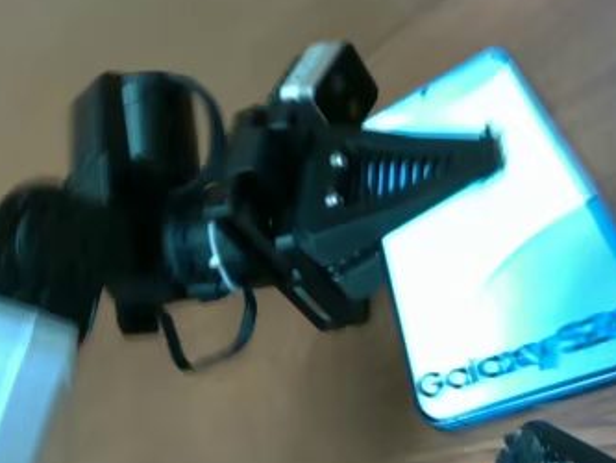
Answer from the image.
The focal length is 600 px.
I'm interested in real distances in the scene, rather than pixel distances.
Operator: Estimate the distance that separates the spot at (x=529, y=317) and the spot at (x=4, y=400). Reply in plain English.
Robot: Close to 188 mm.
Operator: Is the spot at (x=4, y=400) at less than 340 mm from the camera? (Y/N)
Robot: Y.
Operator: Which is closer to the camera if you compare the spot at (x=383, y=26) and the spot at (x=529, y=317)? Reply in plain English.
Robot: The spot at (x=529, y=317) is in front.
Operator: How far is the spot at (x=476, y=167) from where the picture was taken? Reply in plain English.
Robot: Around 224 mm.
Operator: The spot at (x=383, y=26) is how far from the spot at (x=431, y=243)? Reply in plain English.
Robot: It comes to 410 mm.
